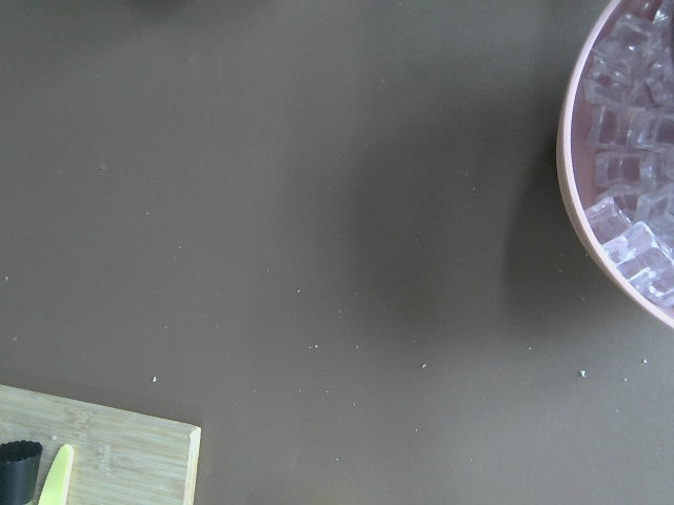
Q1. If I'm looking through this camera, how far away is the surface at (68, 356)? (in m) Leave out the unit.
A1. 0.364

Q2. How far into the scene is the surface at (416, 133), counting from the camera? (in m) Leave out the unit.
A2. 0.322

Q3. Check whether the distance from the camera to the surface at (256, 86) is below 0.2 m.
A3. No

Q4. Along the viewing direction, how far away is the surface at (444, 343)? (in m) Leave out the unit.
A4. 0.320

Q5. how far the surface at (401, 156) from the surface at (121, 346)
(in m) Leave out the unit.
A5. 0.244

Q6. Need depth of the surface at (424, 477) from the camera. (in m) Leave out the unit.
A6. 0.322

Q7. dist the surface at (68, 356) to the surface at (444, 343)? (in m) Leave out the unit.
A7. 0.276

